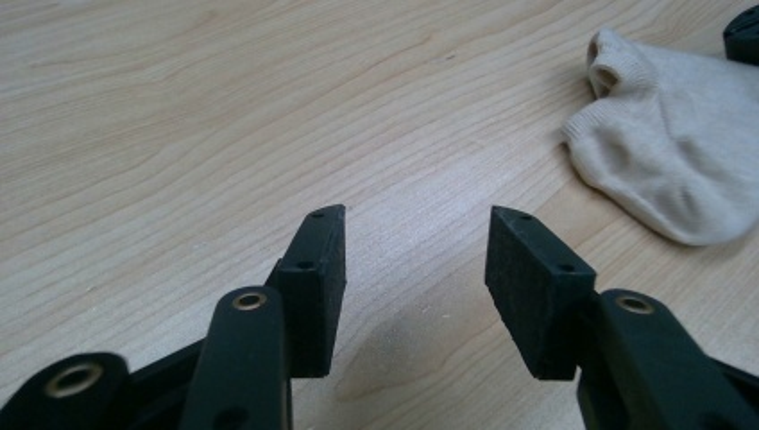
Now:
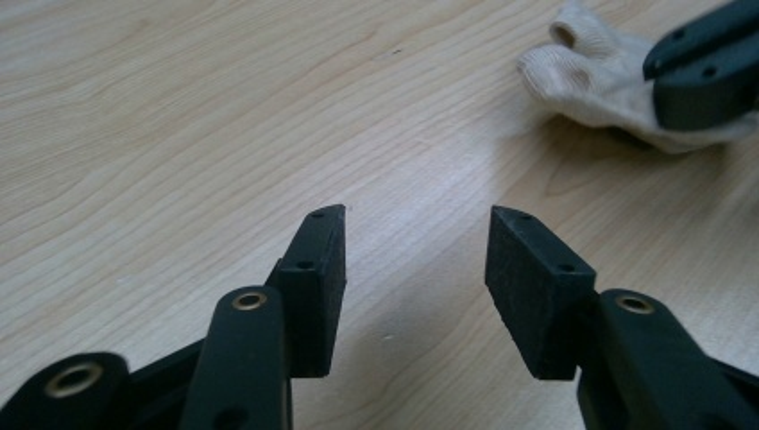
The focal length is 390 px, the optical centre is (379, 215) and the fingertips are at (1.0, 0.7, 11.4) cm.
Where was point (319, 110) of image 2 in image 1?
[378, 105]
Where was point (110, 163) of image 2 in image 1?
[183, 140]
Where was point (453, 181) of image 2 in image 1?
[505, 179]
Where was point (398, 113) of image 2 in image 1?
[453, 114]
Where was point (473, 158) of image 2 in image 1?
[523, 160]
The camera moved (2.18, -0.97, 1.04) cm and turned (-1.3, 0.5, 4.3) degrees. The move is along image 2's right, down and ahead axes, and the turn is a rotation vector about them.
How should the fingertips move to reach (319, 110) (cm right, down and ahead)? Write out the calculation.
Match in image 1: (378, 105)
Lens distortion: small
With the camera's turn undone = (378, 105) rotated by (1.3, -0.5, -4.3) degrees = (366, 96)
Shift in x = 366 − 319 = 47 px
Pixels from centre = 366 − 379 = -13 px
Depth = (focal length × move right − pixels from centre × move ahead) ÷ shift = (390 × 2.18 − (-13) × 1.04) ÷ 47 = (850.2 − (-13.52)) ÷ 47 = 863.72 ÷ 47 = 18.4 cm
Right of the camera = (x − centre x) × depth ÷ focal length = (319 − 379) × 18.4 ÷ 390 = -2.8 cm
Down from the camera = (y − centre y) × depth ÷ focal length = (110 − 215) × 18.4 ÷ 390 = -5.0 cm
Offset = (right, down, depth) − fingertips = (-2.8, -5.0, 18.4) − (1.0, 0.7, 11.4) = (-3.8, -5.7, 7.0) cm
Would the fingertips close on that exact spot? no
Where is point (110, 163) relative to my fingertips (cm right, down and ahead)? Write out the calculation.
Match in image 1: (183, 140)
Lens distortion: small
With the camera's turn undone = (183, 140) rotated by (1.3, -0.5, -4.3) degrees = (172, 146)
Shift in x = 172 − 110 = 62 px
Pixels from centre = 172 − 379 = -207 px
Depth = (focal length × move right − pixels from centre × move ahead) ÷ shift = (390 × 2.18 − (-207) × 1.04) ÷ 62 = (850.2 − (-215.28)) ÷ 62 = 1065.48 ÷ 62 = 17.2 cm
Right of the camera ≈ -12.1 cm
Down from the camera ≈ -2.3 cm
Offset = (right, down, depth) − fingertips = (-12.1, -2.3, 17.2) − (1.0, 0.7, 11.4) = (-13.1, -3.0, 5.8) cm
Would the fingertips close on that exact spot? no
